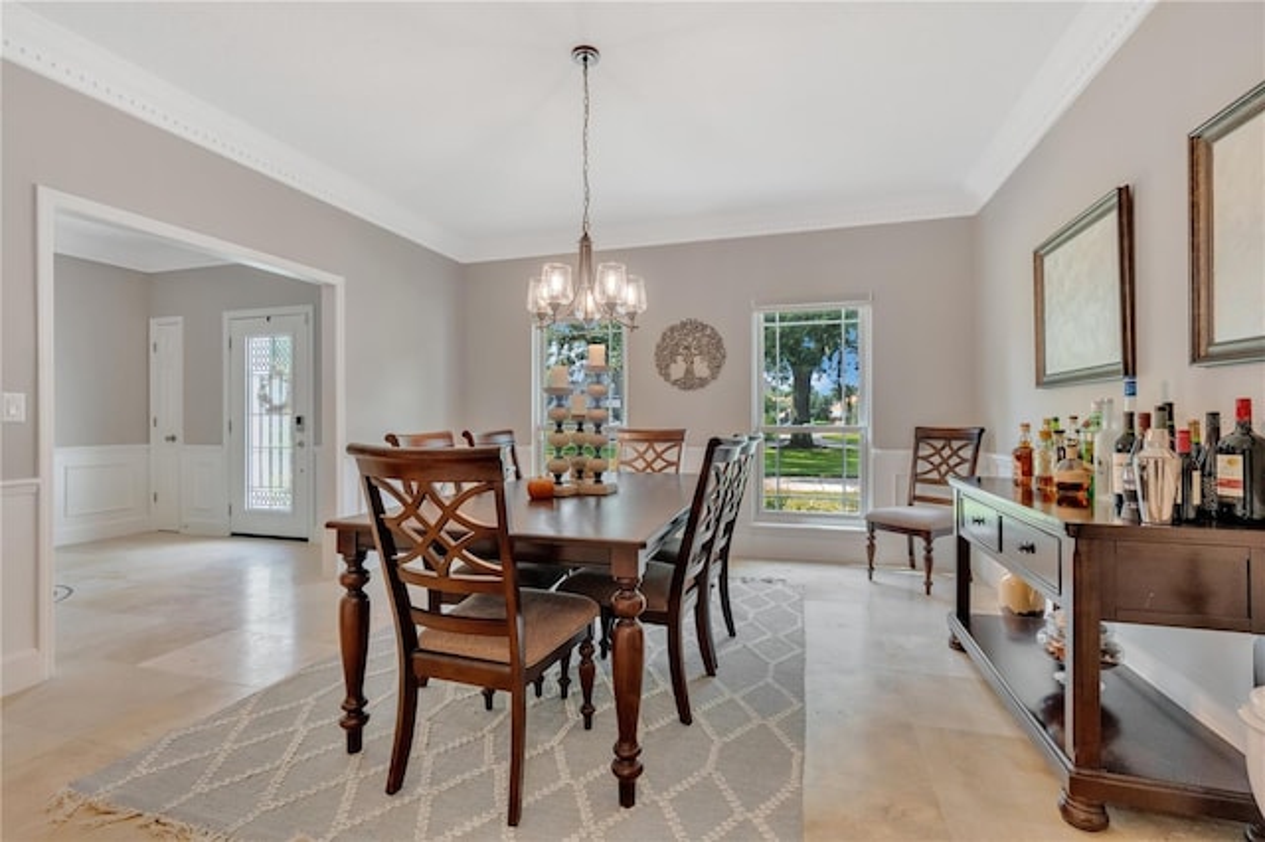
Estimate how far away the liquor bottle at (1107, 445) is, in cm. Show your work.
Endpoints: (1111, 398), (1100, 505)
Actual size ≈ 37.0 cm
Size in the image = sqrt((1111 - 1100)^2 + (505 - 398)^2) = 108 px
Focal length ≈ 600 px
Distance from the camera = focal length * actual size / size in the image = 600 * 37.0 / 108 = 205.6 cm
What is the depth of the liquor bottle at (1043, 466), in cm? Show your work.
Endpoints: (1045, 422), (1044, 501)
Actual size ≈ 29.4 cm
Size in the image = sqrt((1045 - 1044)^2 + (501 - 422)^2) = 79 px
Distance from the camera = focal length * actual size / size in the image = 600 * 29.4 / 79 = 223.3 cm
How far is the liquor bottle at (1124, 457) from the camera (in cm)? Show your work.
Endpoints: (1132, 410), (1116, 513)
Actual size ≈ 30.9 cm
Size in the image = sqrt((1132 - 1116)^2 + (513 - 410)^2) = 104 px
Distance from the camera = focal length * actual size / size in the image = 600 * 30.9 / 104 = 178.3 cm
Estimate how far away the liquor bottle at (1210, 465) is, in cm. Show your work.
Endpoints: (1213, 410), (1208, 519)
Actual size ≈ 28.3 cm
Size in the image = sqrt((1213 - 1208)^2 + (519 - 410)^2) = 109 px
Distance from the camera = focal length * actual size / size in the image = 600 * 28.3 / 109 = 155.8 cm
